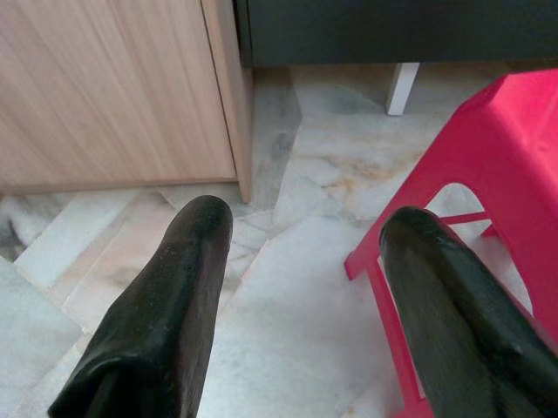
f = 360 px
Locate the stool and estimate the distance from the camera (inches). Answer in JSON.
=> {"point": [488, 157], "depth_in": 11}
